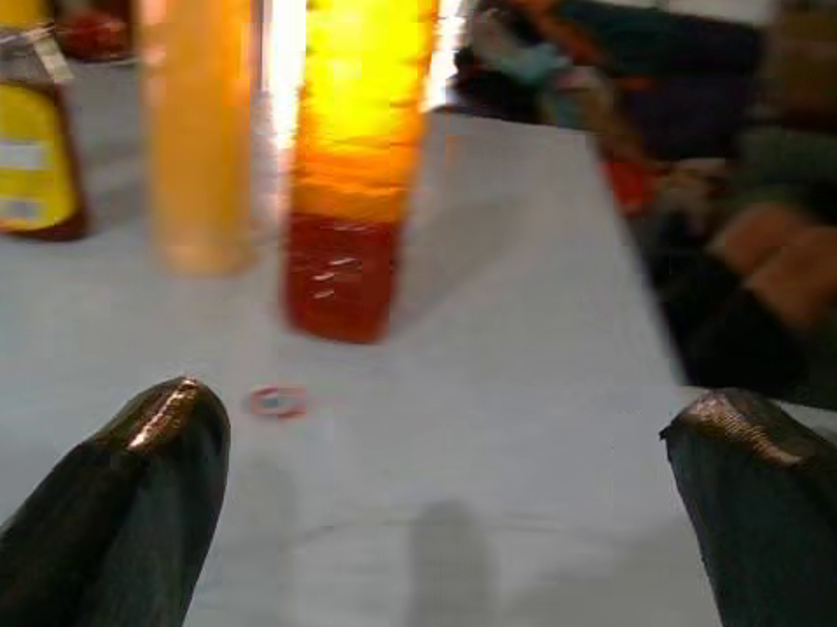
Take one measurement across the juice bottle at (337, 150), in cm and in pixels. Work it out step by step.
Physical span ≈ 5.1 cm
Endpoints: (292, 147), (418, 158)
Span in the image = √((418 − 292)² + (158 − 147)²) = 126 px
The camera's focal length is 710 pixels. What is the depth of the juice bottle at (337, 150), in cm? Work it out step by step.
Distance = focal length × physical span ÷ span in the image = 710 × 5.1 ÷ 126 = 28.7 cm
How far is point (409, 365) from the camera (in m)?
0.316
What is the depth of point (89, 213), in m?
0.392
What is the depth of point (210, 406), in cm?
9.3
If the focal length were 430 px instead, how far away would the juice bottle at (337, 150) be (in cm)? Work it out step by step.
Distance = focal length × physical span ÷ span in the image = 430 × 5.1 ÷ 126 = 17.4 cm
